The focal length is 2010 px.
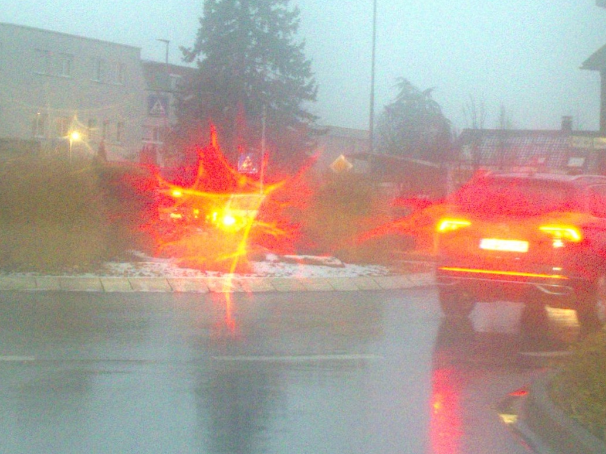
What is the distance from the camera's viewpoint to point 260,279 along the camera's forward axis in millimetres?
24900

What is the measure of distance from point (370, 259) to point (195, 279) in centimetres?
660

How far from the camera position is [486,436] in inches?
832

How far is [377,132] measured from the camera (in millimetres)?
64183

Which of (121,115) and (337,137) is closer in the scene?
(337,137)

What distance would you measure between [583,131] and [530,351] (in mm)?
24158

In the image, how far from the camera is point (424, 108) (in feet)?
210

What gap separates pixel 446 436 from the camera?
21234 millimetres

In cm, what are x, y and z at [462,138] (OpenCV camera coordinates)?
(487, -269, 6139)

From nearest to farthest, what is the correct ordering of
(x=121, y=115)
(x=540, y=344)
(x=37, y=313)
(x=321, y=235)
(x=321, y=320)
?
(x=540, y=344) → (x=37, y=313) → (x=321, y=235) → (x=321, y=320) → (x=121, y=115)

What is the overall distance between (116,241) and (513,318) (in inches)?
238

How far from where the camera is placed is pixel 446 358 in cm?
2136

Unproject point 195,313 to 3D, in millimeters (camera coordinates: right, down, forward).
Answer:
(-1346, 1066, 25060)

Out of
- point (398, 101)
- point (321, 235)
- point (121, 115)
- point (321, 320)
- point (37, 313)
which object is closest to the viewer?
point (37, 313)

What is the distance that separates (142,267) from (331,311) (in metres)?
6.10

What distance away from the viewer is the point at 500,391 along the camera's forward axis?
832 inches

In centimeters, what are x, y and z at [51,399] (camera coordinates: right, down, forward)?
(-308, 210, 2459)

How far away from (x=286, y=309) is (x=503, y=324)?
4869mm

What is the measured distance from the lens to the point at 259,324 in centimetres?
2552

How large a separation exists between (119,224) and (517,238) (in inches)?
235

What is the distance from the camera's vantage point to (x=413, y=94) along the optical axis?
64108 mm

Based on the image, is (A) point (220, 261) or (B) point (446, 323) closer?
(B) point (446, 323)

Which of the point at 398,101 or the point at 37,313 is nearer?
the point at 37,313
